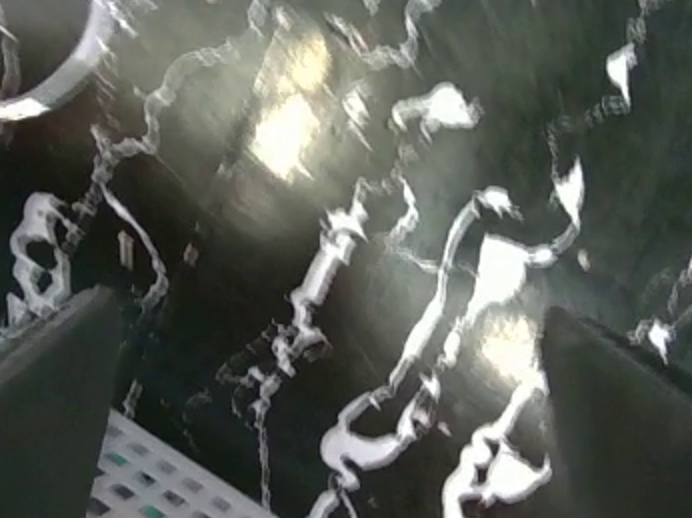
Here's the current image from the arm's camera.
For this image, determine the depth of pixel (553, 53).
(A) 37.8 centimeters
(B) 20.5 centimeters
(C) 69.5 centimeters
(B)
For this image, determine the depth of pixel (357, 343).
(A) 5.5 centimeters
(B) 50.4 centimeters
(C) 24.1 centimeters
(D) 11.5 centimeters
(C)
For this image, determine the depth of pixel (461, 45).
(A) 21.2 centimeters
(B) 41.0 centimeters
(A)
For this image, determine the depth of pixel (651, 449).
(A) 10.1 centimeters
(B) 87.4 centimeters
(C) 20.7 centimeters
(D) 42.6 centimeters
(A)
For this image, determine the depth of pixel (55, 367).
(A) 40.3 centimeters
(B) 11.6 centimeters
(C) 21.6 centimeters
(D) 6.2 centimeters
(B)
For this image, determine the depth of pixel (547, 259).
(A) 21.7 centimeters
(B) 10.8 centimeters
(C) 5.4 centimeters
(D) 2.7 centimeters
(A)
